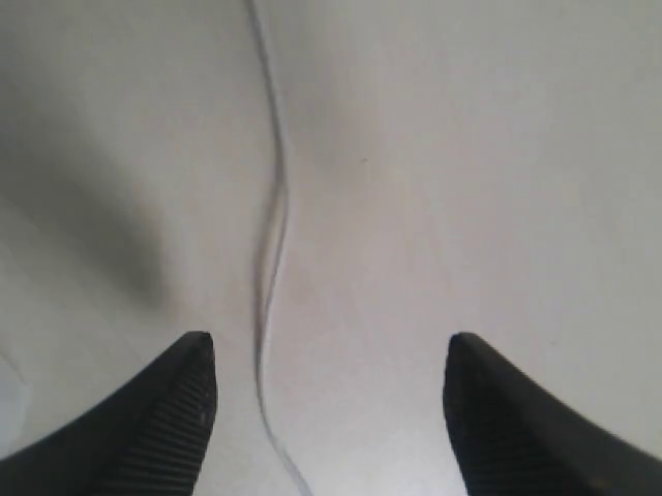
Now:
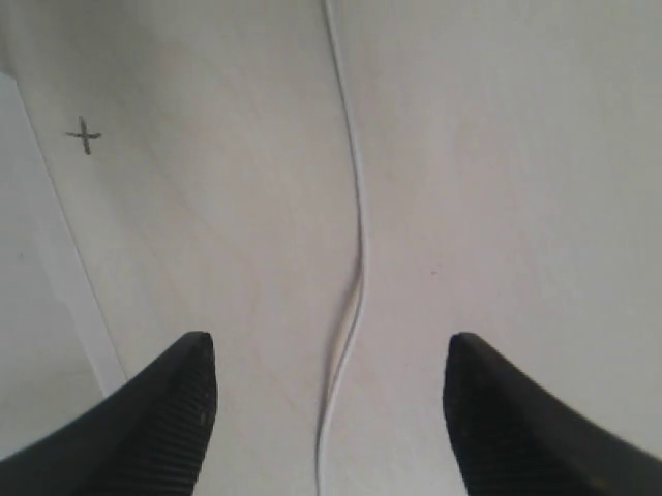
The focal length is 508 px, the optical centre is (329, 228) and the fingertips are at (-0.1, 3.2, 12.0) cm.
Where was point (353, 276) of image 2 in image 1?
[274, 184]
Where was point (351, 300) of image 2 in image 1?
[274, 211]
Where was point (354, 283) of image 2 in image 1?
[276, 193]
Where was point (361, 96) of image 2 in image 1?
out of view
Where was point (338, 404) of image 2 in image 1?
[274, 327]
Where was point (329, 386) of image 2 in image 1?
[262, 310]
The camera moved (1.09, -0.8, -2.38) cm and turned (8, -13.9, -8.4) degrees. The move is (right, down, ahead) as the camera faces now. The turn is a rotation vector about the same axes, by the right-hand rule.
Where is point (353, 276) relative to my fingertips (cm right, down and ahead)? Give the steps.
In image 1: (274, 184)
Lens distortion: small
Without the rotation = (274, 184) rotated by (-8, 13.9, 8.4) degrees = (399, 257)
Disparity in x = 399 − 353 = 46 px
Pixels from centre = 399 − 329 = 70 px
Depth = (focal length × move right − pixels from centre × move ahead) ÷ disparity = (508 × 1.09 − 70 × (-2.38)) ÷ 46 = (553.72 − (-166.6)) ÷ 46 = 720.32 ÷ 46 = 15.7 cm
Right of the camera = (x − centre x) × depth ÷ focal length = (353 − 329) × 15.7 ÷ 508 = 0.7 cm
Down from the camera = (y − centre y) × depth ÷ focal length = (276 − 228) × 15.7 ÷ 508 = 1.5 cm
Offset = (right, down, depth) − fingertips = (0.7, 1.5, 15.7) − (-0.1, 3.2, 12.0) = (0.8, -1.7, 3.7) cm
Between the fingers? no
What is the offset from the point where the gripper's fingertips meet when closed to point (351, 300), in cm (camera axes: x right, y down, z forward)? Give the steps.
In image 1: (274, 211)
Lens distortion: small
Without the rotation = (274, 211) rotated by (-8, 13.9, 8.4) degrees = (395, 283)
Disparity in x = 395 − 351 = 44 px
Pixels from centre = 395 − 329 = 66 px
Depth = (focal length × move right − pixels from centre × move ahead) ÷ disparity = (508 × 1.09 − 66 × (-2.38)) ÷ 44 = (553.72 − (-157.08)) ÷ 44 = 710.8 ÷ 44 = 16.2 cm
Right of the camera = (x − centre x) × depth ÷ focal length = (351 − 329) × 16.2 ÷ 508 = 0.7 cm
Down from the camera = (y − centre y) × depth ÷ focal length = (300 − 228) × 16.2 ÷ 508 = 2.3 cm
Offset = (right, down, depth) − fingertips = (0.7, 2.3, 16.2) − (-0.1, 3.2, 12.0) = (0.8, -0.9, 4.2) cm
Between the fingers? no
